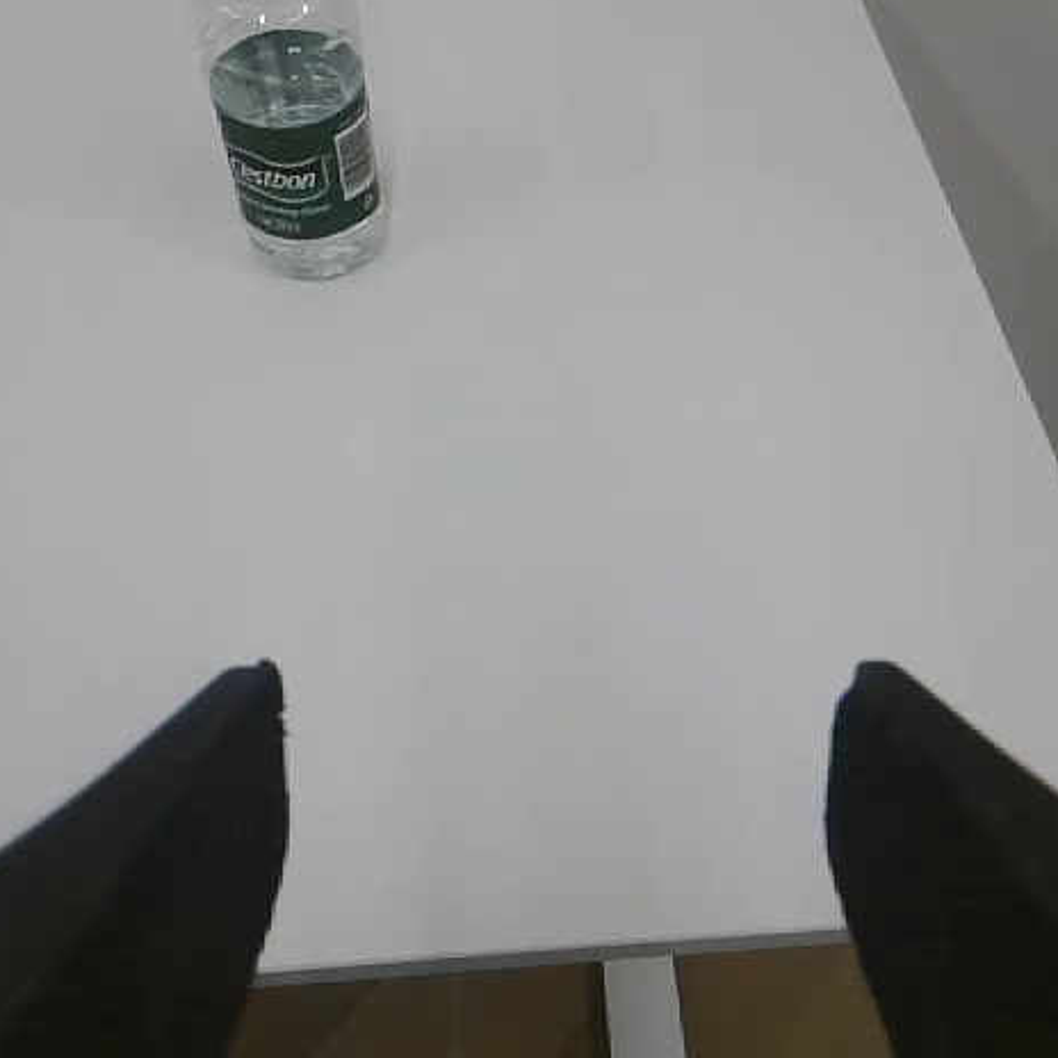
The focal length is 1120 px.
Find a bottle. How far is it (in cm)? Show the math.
Location: (293, 135)
Opposite edges: (219, 128), (368, 105)
Span in pixels = sqrt((368 - 219)**2 + (128 - 105)**2) = 151 px
Physical span ~ 5.4 cm
Depth = focal length * physical span / span in pixels = 1120 * 5.4 / 151 = 40.1 cm
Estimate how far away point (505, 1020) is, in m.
0.902
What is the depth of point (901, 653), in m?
0.360
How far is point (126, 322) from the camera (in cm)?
44.1
